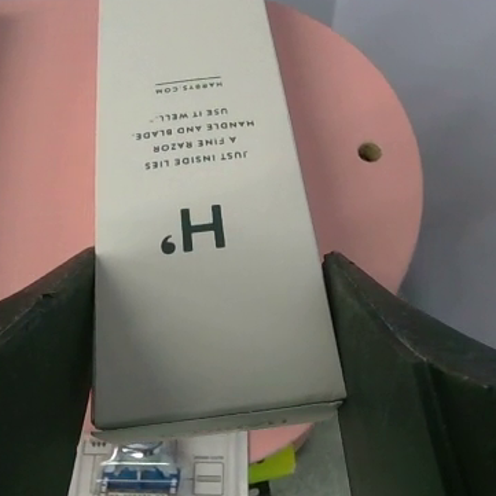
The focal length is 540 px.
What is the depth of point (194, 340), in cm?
12.3
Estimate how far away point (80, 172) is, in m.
0.186
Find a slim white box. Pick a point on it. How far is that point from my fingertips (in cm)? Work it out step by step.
Where the fingertips would meet: at (212, 263), depth ≈ 14.9 cm
Slim white box: at (215, 187), depth ≈ 14.3 cm
Forward = object depth − fingertip depth = 14.3 − 14.9 = -0.6 cm
Right of the fingertips ≈ 0.1 cm
Down from the fingertips ≈ -2.1 cm
Straight-line distance = √(forward² + right² + down²) = √((-0.6)² + 0.1² + (-2.1)²) = 2.2 cm
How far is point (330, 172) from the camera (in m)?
0.185
